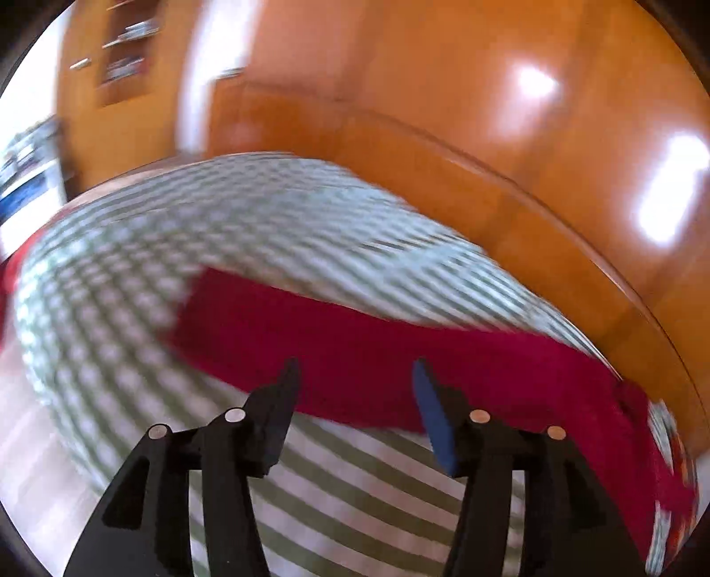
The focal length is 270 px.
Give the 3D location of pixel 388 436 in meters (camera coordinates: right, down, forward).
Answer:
(0.025, 0.103, 0.180)

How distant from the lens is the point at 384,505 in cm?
14.1

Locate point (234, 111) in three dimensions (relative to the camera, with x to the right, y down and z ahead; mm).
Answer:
(-334, -513, 582)

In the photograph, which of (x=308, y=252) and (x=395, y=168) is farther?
(x=395, y=168)

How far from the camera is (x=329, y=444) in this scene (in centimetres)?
16.4

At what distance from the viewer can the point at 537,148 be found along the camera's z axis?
0.339 meters

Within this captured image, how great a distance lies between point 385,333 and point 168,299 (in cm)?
20.8

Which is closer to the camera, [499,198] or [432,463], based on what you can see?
[432,463]

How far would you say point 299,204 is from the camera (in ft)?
1.210

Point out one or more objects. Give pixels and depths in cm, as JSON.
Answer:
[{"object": "wooden panelling", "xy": [488, 111], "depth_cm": 34.9}, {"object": "green-and-white checked cloth", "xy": [132, 284], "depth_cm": 20.8}]

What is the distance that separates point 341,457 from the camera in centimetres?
16.0

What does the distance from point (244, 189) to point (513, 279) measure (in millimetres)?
453

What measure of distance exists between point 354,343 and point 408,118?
429mm

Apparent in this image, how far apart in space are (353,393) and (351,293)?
0.368 feet

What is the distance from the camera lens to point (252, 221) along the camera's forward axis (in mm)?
318

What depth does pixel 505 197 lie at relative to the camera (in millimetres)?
417

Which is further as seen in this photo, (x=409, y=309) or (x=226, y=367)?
(x=409, y=309)

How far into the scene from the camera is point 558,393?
0.248 meters
